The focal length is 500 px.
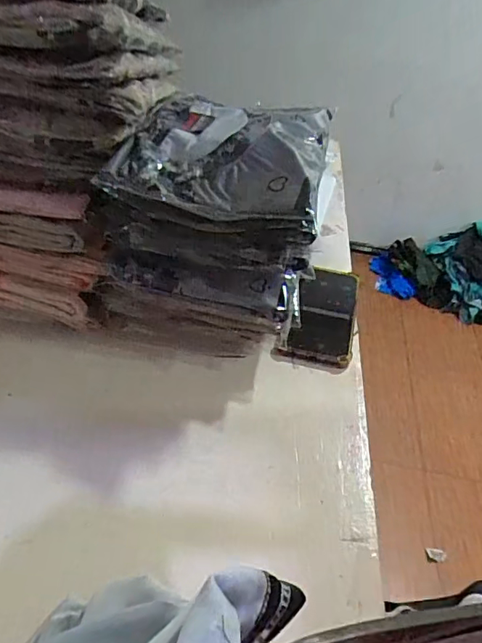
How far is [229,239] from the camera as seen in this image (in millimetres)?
430

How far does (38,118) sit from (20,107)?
0.016 meters

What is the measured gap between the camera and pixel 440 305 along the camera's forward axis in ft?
6.720

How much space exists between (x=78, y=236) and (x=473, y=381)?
5.419ft

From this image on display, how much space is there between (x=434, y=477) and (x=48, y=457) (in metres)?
1.338

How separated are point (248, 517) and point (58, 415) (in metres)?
0.193

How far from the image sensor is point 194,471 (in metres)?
0.429

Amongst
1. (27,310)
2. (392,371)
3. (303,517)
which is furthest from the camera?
(392,371)

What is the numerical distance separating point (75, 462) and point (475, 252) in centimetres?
197.6

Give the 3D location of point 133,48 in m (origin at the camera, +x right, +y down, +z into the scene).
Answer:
(-0.098, -0.248, 0.455)

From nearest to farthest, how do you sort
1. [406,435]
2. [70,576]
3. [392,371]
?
[70,576] → [406,435] → [392,371]

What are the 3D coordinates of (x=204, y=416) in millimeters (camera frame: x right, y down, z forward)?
(-35, 91, 476)

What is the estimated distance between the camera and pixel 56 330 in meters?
0.524

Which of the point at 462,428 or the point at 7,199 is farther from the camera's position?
the point at 462,428

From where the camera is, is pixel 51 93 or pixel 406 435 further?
pixel 406 435

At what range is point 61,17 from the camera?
0.369 metres

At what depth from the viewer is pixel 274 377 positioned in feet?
1.709

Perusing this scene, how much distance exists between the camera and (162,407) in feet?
1.579

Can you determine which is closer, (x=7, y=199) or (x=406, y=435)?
(x=7, y=199)

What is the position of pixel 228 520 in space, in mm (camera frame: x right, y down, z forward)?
(-10, 159, 401)

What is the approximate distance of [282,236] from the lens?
427mm

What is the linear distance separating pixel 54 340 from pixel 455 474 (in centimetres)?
136.0

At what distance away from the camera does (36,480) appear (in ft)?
1.326
